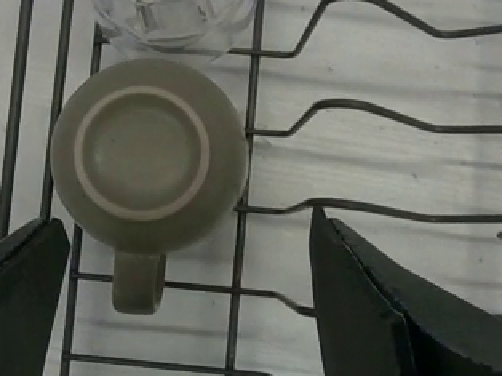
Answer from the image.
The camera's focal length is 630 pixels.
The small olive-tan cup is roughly 6 centimeters across.
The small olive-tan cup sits 18 centimeters from the camera.
